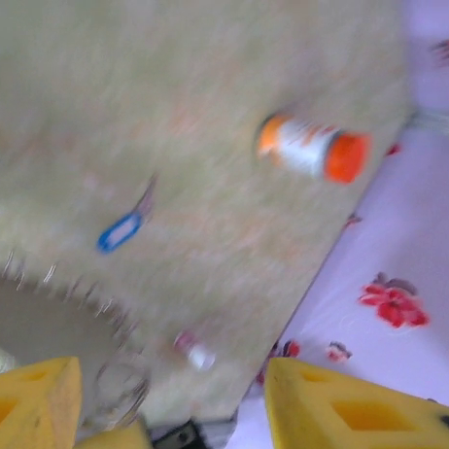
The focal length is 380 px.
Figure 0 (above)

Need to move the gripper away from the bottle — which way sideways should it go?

left

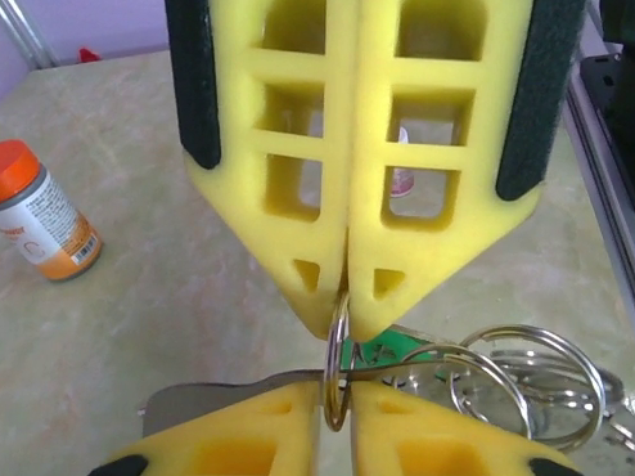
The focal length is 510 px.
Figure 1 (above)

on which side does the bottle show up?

left

